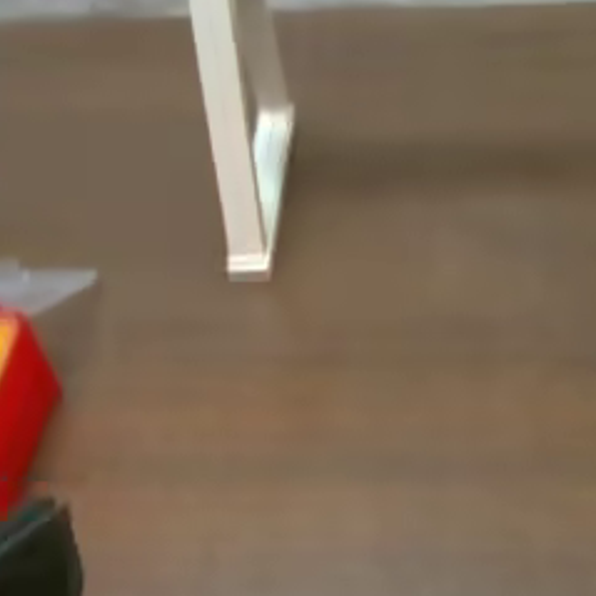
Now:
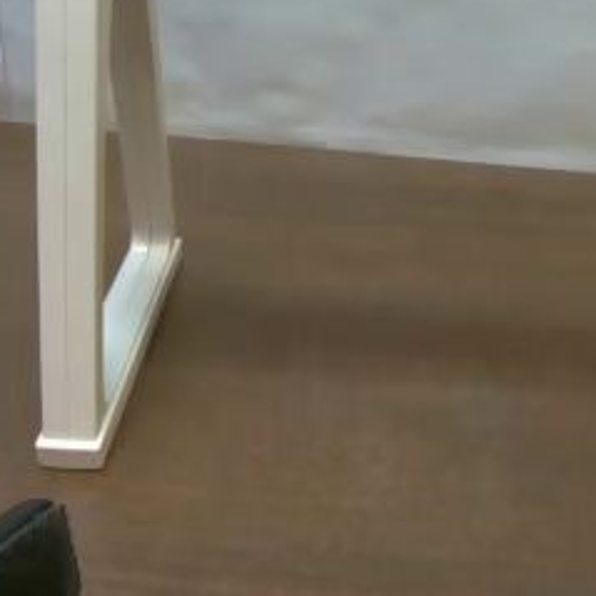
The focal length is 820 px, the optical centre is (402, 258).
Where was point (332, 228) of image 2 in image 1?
[408, 81]
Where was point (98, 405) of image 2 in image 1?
[262, 236]
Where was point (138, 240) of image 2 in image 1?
[264, 111]
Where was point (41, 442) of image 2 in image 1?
[229, 266]
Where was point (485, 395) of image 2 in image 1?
[530, 205]
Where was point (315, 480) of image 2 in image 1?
[411, 274]
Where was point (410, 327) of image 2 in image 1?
[473, 158]
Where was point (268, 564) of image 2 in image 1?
[386, 328]
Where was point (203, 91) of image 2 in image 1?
out of view
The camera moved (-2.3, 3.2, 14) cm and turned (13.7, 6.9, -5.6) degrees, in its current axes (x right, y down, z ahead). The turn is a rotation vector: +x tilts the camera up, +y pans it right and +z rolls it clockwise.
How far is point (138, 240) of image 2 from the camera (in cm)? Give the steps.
Same point in image 1: (264, 111)
Lens distortion: small
With the camera's turn undone = (264, 111) rotated by (-13.7, -6.9, 5.6) degrees = (168, 290)
Disparity in y = 290 - 240 = 50 px
Pixels from centre = 290 - 258 = 32 px
Depth = (focal length * move down - pixels from centre * move ahead) / disparity = (820 * 3.2 - 32 * 14) / 50 = (2624 - 448) / 50 = 2176 / 50 = 43.5 cm
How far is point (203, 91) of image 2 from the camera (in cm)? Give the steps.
Same point in image 1: out of view, so can't triangulate
Depth by eye: about 59.9 cm
